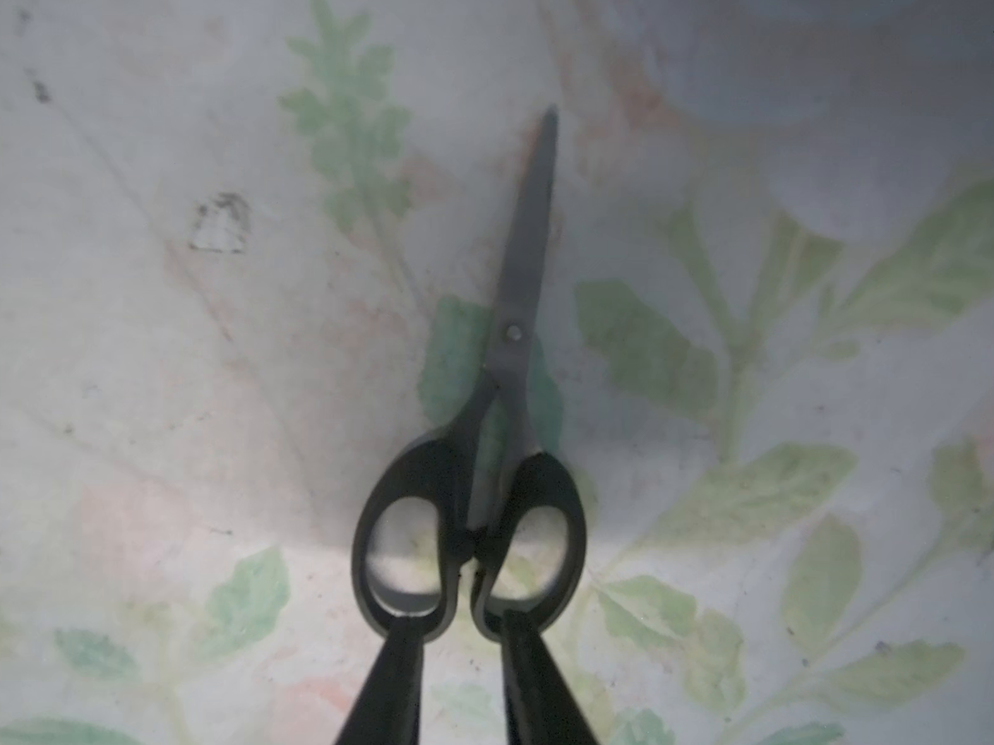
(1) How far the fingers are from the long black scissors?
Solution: Approximately 1.3 inches
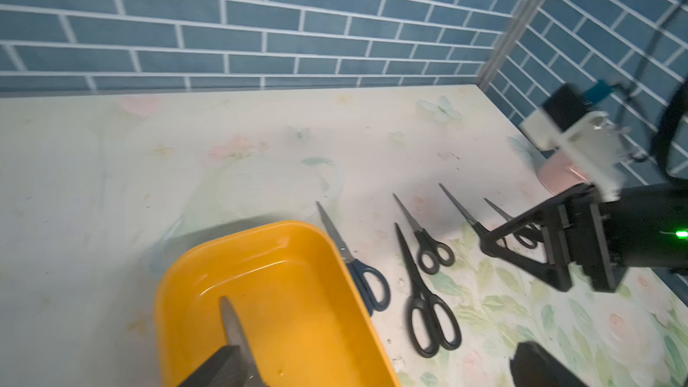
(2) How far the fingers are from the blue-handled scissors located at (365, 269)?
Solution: Approximately 11.4 inches
